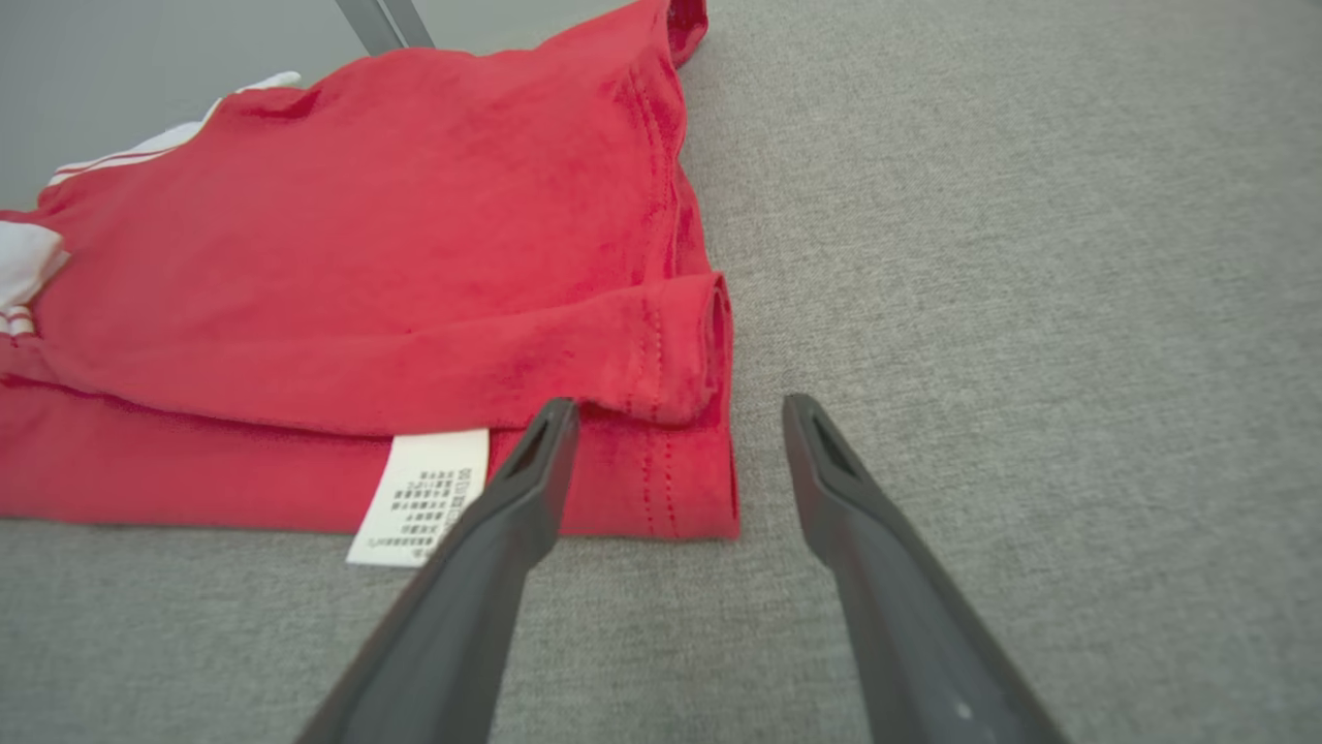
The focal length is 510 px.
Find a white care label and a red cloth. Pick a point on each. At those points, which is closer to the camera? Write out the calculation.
White care label: at (434, 478), depth ≈ 12.4 cm
Red cloth: at (401, 259), depth ≈ 17.2 cm
Comparison: 12.4 < 17.2
Closer: white care label
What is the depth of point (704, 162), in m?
0.177
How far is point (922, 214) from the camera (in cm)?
14.7
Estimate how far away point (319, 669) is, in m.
0.112
